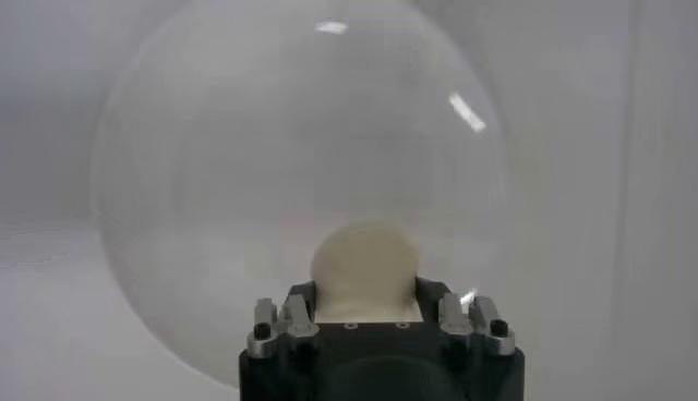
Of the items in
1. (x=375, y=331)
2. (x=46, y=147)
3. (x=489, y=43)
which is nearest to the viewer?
(x=375, y=331)

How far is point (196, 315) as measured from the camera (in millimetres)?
262

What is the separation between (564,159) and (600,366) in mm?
237

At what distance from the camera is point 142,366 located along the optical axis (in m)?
0.26

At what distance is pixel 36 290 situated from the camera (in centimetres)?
24.2

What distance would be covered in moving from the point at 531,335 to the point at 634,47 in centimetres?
31.5

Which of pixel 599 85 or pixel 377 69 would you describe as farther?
pixel 599 85

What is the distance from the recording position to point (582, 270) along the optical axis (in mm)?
377

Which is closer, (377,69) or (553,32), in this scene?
(377,69)

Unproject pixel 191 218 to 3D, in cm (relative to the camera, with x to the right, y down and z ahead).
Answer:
(-11.6, 0.8, 26.0)

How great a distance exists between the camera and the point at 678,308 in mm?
385

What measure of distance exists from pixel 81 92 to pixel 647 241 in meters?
0.53

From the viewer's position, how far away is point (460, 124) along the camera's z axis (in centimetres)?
30.1

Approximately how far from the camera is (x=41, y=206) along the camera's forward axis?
0.24 metres

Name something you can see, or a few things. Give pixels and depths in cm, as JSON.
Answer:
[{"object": "plate", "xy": [195, 174], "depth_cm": 25.8}]

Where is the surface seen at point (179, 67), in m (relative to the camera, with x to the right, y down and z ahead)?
(-0.116, -0.094, 0.239)

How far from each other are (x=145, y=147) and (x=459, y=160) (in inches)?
9.49

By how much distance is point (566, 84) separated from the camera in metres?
0.35
